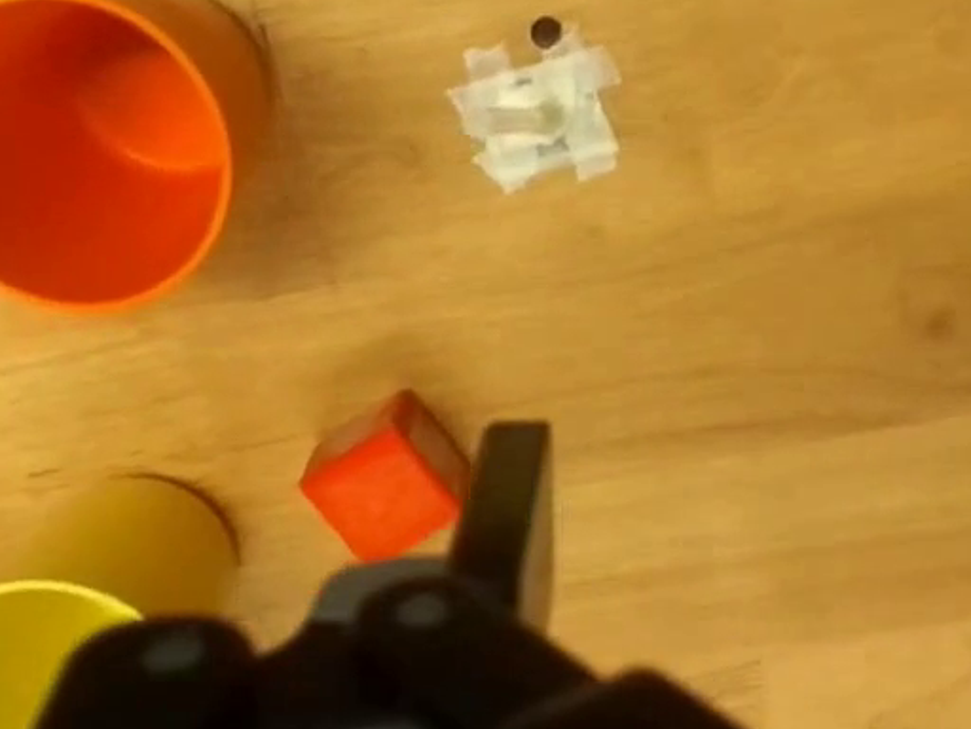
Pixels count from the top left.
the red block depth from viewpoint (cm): 41.5
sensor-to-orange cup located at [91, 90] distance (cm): 39.9
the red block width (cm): 4.4
